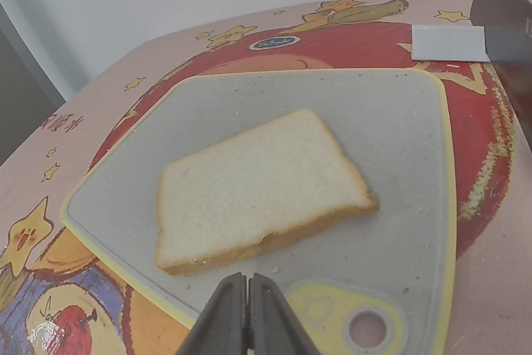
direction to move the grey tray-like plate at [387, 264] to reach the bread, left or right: left
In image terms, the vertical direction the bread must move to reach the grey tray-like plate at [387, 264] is down.
